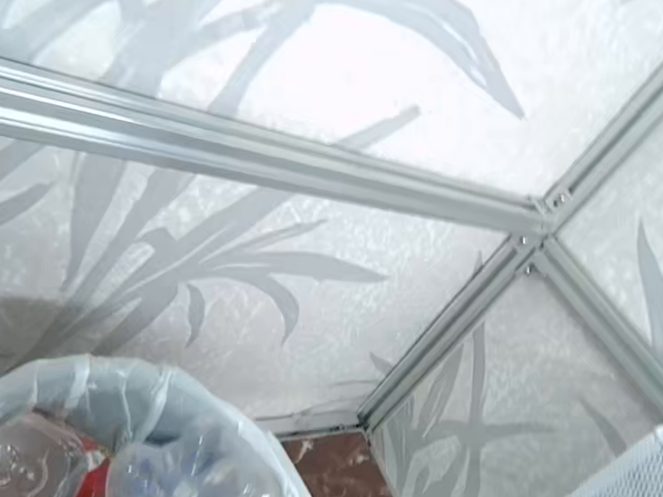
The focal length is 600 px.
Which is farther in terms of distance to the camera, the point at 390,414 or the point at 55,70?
the point at 390,414

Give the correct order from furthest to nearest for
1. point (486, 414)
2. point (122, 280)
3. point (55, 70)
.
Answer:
point (486, 414) → point (122, 280) → point (55, 70)

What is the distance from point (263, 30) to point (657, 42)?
1.405 feet

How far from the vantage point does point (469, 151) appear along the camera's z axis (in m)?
0.615

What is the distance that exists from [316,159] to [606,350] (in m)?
0.413

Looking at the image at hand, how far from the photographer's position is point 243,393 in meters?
0.752

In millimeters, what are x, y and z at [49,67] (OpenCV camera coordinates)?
(-177, -105, 377)

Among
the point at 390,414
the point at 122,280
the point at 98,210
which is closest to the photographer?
the point at 98,210

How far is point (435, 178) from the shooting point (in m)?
0.615

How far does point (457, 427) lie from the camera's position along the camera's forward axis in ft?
2.742

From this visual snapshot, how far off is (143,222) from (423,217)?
30.7 cm

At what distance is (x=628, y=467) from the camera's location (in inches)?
24.35

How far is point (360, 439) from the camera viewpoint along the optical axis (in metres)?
0.869

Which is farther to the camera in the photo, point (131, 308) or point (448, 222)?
point (448, 222)

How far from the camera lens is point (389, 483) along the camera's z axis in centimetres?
84.2

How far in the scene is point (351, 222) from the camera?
24.42 inches

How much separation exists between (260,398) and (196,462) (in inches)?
15.10

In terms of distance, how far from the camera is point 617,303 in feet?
2.270

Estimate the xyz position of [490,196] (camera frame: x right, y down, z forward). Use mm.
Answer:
(171, -51, 665)

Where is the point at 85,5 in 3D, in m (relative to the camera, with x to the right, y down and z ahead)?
(-0.147, -0.134, 0.361)

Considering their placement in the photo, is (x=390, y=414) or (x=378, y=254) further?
(x=390, y=414)

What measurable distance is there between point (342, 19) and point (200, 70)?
109 millimetres

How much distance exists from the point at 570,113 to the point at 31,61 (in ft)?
1.682
